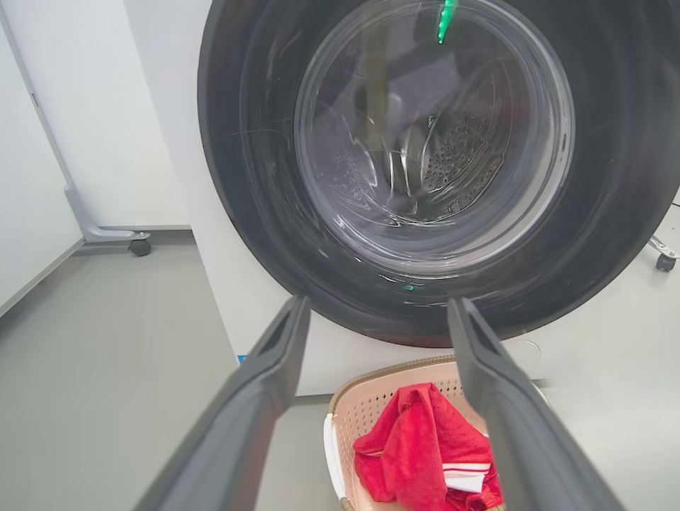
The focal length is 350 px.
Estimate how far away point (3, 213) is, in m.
0.76
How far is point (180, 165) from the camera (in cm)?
39.8
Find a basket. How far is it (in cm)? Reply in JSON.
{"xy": [359, 403], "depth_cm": 51.2}
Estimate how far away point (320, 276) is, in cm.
45.3
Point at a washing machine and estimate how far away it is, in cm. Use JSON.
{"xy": [431, 146], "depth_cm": 44.4}
